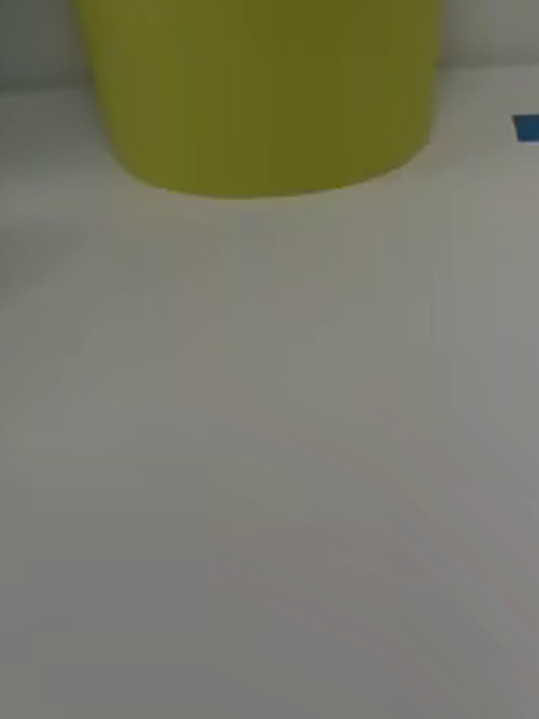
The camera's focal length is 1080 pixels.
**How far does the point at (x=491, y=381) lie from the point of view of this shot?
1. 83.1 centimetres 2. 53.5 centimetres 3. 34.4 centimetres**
3

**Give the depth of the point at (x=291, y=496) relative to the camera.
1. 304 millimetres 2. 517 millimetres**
1

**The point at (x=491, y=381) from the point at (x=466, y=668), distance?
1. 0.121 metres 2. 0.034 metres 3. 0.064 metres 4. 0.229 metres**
1

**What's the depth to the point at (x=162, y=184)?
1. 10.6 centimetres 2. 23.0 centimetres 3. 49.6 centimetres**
3

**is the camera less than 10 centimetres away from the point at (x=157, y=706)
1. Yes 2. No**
2

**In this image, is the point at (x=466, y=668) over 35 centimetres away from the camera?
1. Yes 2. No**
2

